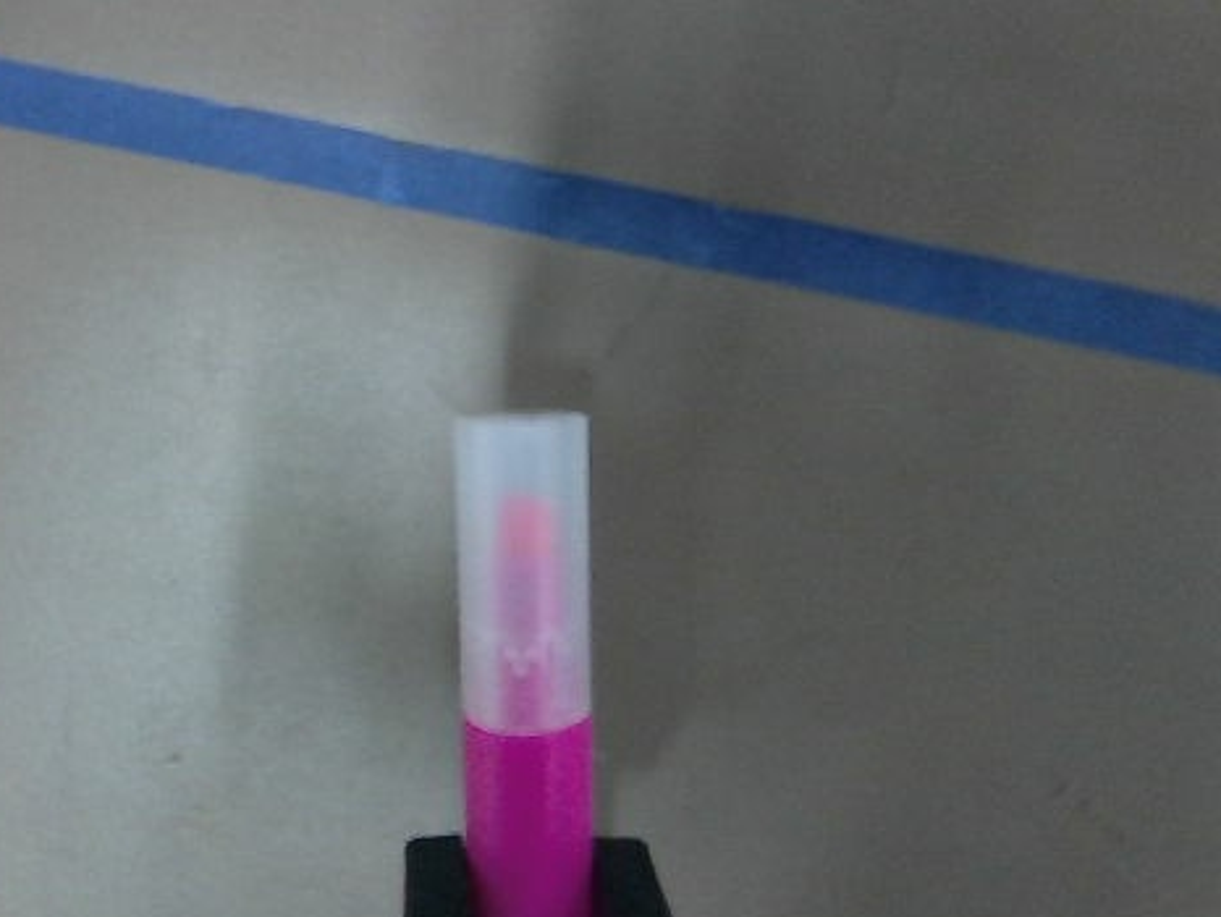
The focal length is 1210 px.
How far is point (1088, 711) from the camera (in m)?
0.192
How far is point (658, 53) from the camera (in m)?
0.180
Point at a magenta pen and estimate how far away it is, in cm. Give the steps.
Pixel: (520, 459)
Opposite edges: (465, 759), (590, 757)
Span in pixels = sqrt((590 - 465)^2 + (759 - 757)^2) = 125 px
Actual span: about 1.5 cm
Depth = focal length * actual span / span in pixels = 1210 * 1.5 / 125 = 14.5 cm
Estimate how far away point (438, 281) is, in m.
0.186
